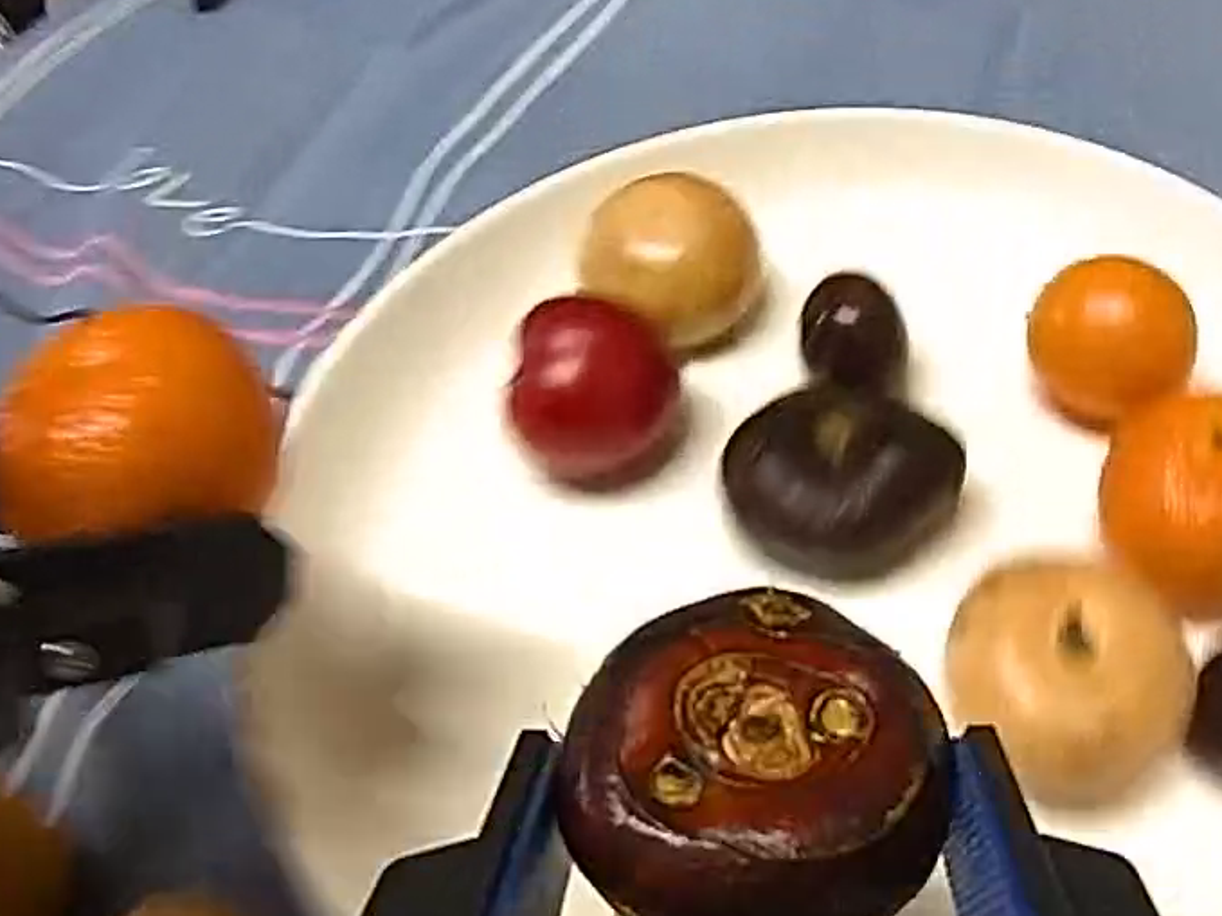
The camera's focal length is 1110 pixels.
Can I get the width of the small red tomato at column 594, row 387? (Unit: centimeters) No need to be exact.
4 centimeters.
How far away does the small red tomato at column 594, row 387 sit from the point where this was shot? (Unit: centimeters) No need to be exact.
23 centimeters.
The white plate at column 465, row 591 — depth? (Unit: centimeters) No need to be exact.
23 centimeters.
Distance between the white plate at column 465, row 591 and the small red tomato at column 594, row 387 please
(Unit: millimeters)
53 millimeters.
